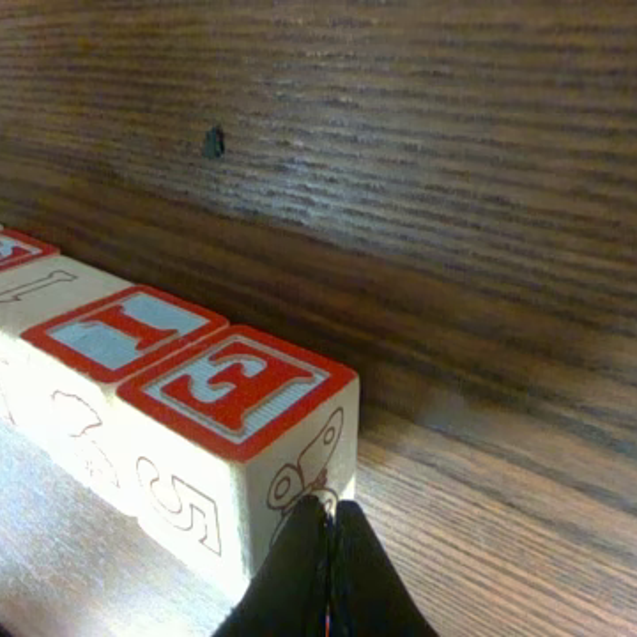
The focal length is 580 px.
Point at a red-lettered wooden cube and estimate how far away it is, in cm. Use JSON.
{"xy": [236, 413], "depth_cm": 8.9}
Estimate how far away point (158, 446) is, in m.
0.09
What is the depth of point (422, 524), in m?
0.11
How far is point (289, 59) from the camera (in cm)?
8.7
